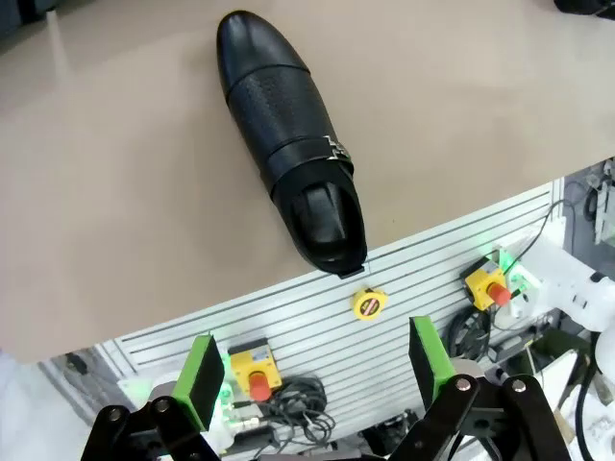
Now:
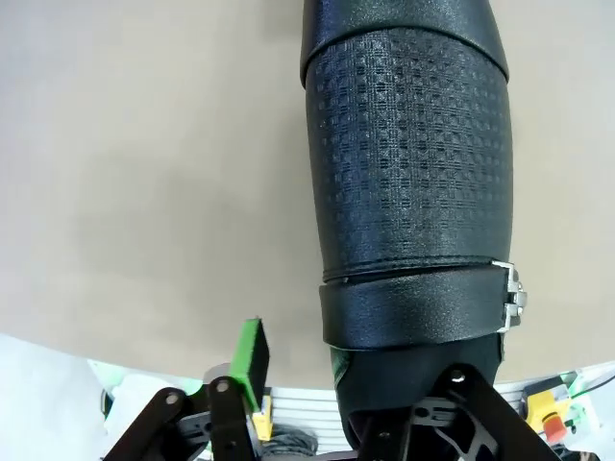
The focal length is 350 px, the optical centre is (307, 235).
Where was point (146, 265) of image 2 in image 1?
[168, 224]
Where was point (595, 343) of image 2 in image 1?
[458, 193]
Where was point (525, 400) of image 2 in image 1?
[465, 285]
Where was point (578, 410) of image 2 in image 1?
[519, 280]
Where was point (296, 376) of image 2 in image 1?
[272, 271]
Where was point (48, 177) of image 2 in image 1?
[97, 191]
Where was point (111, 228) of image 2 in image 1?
[144, 208]
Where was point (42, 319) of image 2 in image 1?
[94, 308]
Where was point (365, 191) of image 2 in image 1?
[261, 126]
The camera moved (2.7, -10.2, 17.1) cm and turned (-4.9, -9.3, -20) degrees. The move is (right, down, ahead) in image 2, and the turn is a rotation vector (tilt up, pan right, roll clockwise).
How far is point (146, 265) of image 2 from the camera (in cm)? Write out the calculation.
Match in image 1: (168, 224)
Lens distortion: too large to triangulate
Depth by eye ≈ 20.3 cm
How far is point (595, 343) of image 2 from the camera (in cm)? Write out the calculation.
Match in image 1: (458, 193)
Lens distortion: too large to triangulate
Depth by eye ≈ 22.3 cm
